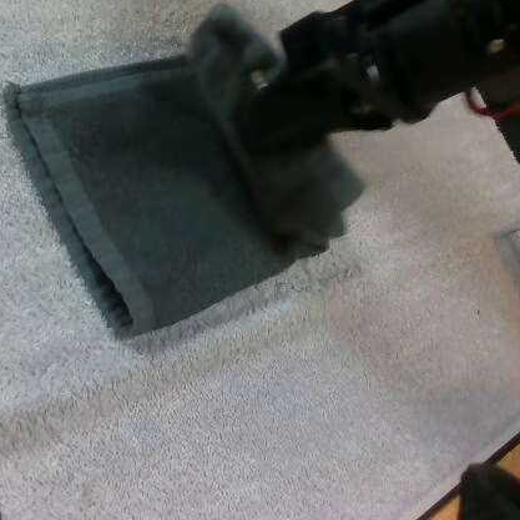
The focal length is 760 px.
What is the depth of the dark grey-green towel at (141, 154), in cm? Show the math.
Real size ≈ 14.1 cm
Opposite edges: (98, 71), (217, 301)
Size in the image = √((217 − 98)² + (301 − 71)²) = 259 px
Depth = focal length × real size / size in the image = 760 × 14.1 / 259 = 41.4 cm
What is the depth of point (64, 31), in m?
0.413
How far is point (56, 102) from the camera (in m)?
0.393
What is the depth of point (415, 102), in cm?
32.6
